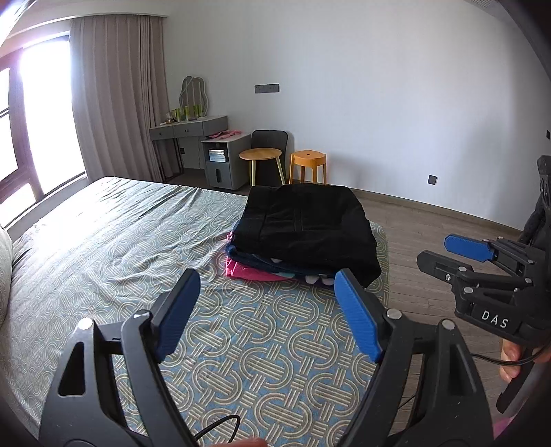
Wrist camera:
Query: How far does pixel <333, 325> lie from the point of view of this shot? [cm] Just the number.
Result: 28.4
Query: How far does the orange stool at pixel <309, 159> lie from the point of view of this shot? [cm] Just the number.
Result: 148.6
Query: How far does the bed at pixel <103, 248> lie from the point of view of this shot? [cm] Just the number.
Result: 48.8
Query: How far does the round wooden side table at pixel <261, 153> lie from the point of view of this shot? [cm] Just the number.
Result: 179.6
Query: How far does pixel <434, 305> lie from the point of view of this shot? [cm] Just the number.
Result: 73.9
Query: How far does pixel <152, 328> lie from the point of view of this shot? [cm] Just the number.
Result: 6.8
